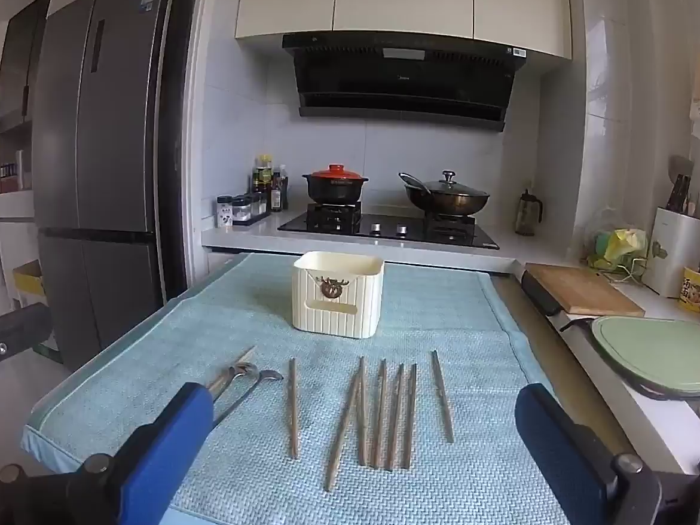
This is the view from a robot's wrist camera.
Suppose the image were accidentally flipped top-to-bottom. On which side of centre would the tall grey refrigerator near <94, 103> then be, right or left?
left
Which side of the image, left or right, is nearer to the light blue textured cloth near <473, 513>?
right
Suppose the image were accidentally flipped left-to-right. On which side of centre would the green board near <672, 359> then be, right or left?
left
